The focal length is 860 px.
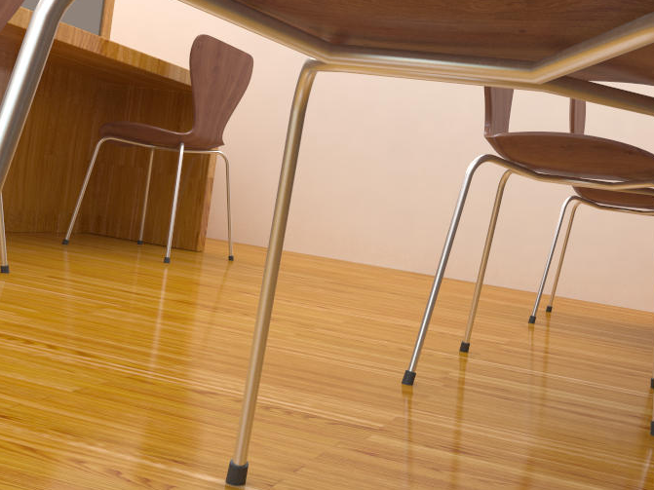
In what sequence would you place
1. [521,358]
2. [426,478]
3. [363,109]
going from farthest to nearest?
[363,109] → [521,358] → [426,478]

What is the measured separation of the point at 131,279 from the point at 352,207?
68.1 inches

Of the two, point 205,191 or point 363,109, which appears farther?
point 363,109

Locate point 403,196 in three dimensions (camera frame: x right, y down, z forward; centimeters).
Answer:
(32, -20, 362)

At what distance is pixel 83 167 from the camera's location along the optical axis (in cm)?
316

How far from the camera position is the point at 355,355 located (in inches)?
58.1

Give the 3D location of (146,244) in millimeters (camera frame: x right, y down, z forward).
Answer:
(-643, -4, 3138)

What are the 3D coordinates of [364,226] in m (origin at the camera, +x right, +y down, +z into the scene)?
(0.16, -0.08, 3.68)

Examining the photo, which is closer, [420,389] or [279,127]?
[420,389]

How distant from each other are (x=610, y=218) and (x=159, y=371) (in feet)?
8.35

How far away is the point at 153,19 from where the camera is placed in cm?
404

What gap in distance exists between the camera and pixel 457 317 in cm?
223

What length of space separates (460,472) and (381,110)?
2.88 metres

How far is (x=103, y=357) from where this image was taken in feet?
3.95

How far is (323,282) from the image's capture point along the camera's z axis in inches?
104

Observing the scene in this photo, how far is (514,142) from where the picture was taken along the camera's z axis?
127 centimetres

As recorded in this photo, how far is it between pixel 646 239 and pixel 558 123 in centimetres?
57

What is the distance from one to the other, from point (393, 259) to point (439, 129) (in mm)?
578

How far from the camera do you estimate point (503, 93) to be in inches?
58.3

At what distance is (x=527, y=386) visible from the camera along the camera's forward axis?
4.60ft

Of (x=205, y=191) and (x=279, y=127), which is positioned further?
(x=279, y=127)

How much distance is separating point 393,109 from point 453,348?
82.0 inches

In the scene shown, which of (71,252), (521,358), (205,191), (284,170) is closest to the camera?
(284,170)
